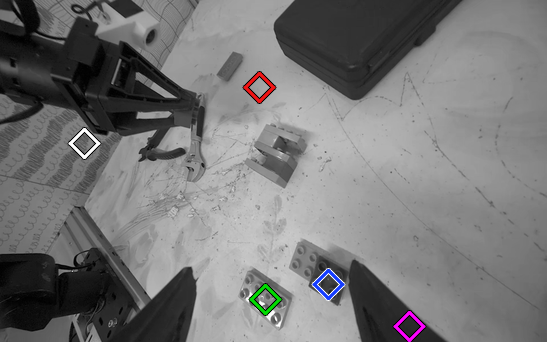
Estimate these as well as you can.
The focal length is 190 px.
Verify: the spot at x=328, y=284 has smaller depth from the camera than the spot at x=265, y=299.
yes

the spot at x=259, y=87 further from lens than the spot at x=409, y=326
yes

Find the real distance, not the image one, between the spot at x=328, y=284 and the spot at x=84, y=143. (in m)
Best guess: 0.683 m.

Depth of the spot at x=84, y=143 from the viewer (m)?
The depth is 0.527 m.

